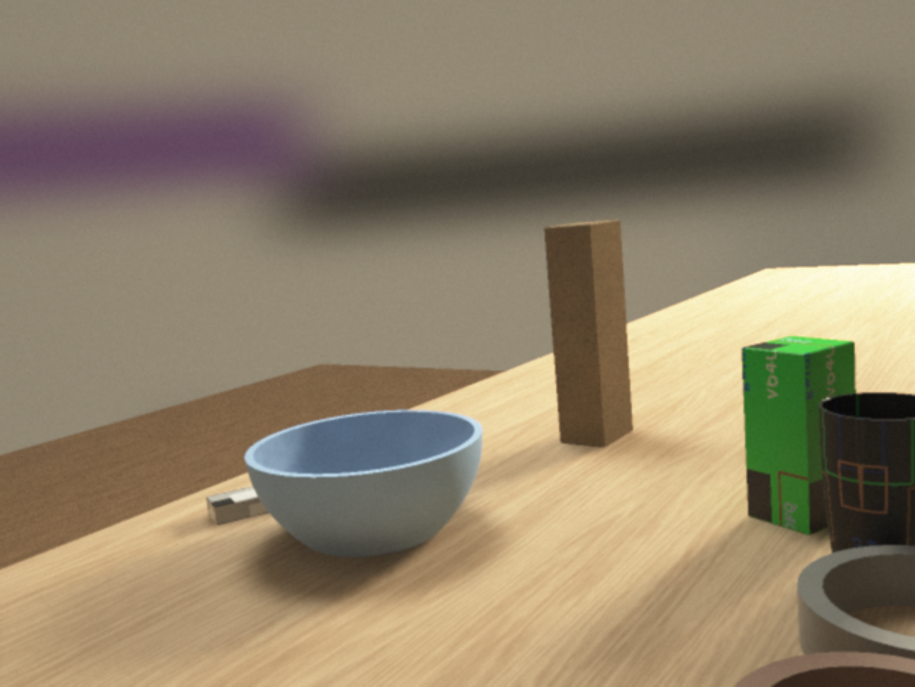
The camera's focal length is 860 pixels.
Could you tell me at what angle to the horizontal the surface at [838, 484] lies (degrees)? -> Approximately 87 degrees
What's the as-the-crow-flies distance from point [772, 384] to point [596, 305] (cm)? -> Approximately 19 centimetres
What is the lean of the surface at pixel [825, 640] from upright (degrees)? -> Approximately 0 degrees
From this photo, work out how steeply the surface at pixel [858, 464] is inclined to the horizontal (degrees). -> Approximately 88 degrees
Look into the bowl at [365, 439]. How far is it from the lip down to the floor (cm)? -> Approximately 5 centimetres
